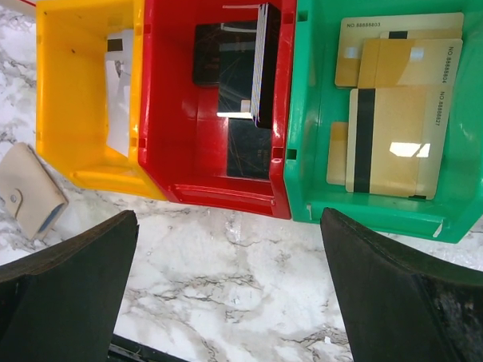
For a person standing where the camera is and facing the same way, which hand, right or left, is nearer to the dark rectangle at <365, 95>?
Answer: right
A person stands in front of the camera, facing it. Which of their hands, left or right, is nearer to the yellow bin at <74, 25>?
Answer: right
